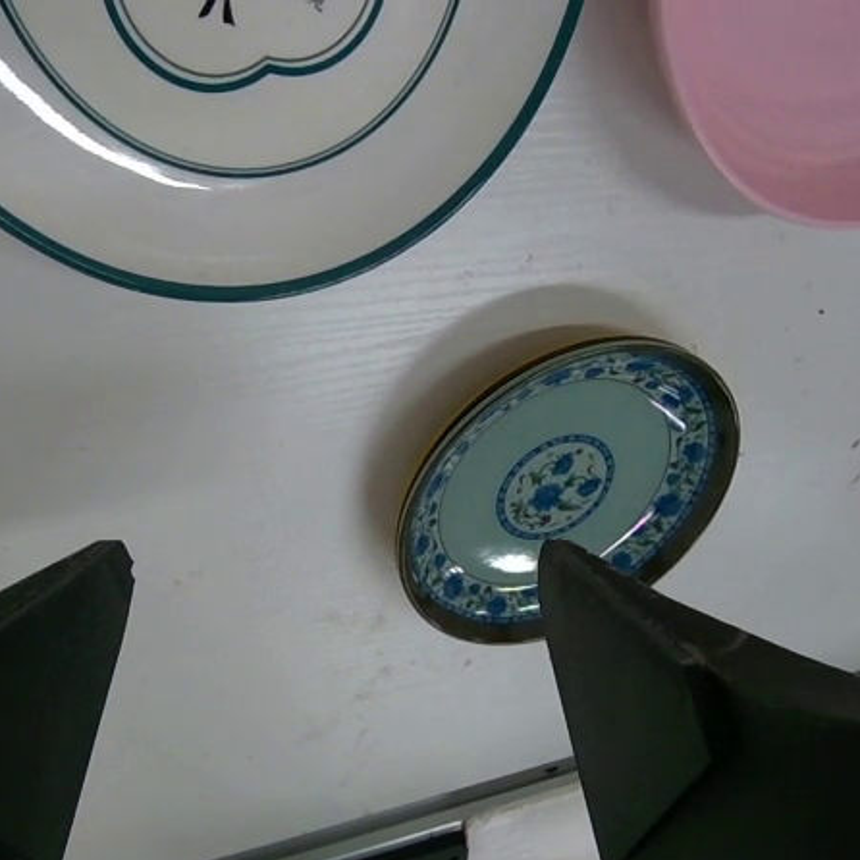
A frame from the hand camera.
- the round pink plate at (830, 105) fingertip range (inches): 9.6
- the small patterned plate at (604, 448) L/R: right
- fingertip plane to the small patterned plate at (604, 448) (inches): 4.7
